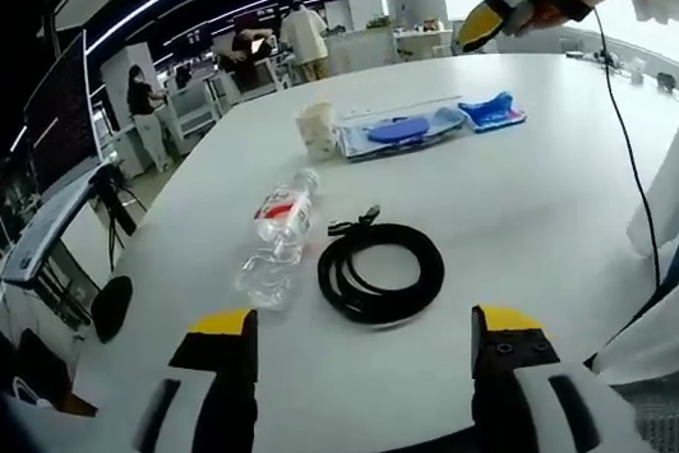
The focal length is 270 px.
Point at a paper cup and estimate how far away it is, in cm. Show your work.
Location: (318, 128)
Edge pixels: (302, 136), (336, 128)
Span in the image = sqrt((336 - 302)**2 + (136 - 128)**2) = 35 px
True span ~ 5.6 cm
Depth = focal length * true span / span in the image = 270 * 5.6 / 35 = 43.2 cm
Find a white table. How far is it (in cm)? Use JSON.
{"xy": [546, 195], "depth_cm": 26.7}
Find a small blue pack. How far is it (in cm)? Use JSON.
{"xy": [494, 114], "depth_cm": 45.0}
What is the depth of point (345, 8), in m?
5.113
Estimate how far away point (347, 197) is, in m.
0.338
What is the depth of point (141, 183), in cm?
282.1
